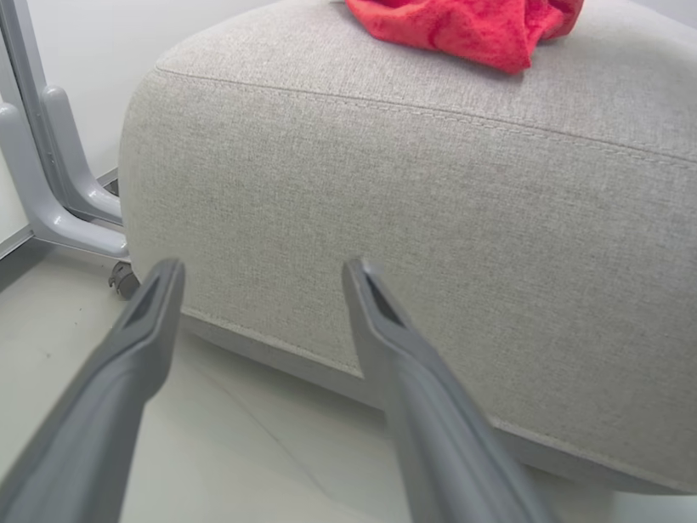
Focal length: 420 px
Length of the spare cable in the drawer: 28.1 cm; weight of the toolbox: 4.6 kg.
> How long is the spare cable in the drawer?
The spare cable in the drawer is 28.1 cm long.
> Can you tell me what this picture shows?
Two grey gripper fingers point toward a light grey upholstered seat with a piece of red fabric on top, with a grey wheeled stand to the left on a pale floor.
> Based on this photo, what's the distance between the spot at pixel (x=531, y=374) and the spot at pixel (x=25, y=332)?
0.550 m
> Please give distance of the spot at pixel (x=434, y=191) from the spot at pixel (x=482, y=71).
0.081 m
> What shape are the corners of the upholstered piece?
Rounded
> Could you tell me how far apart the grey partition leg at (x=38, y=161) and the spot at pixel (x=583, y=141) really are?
0.601 m
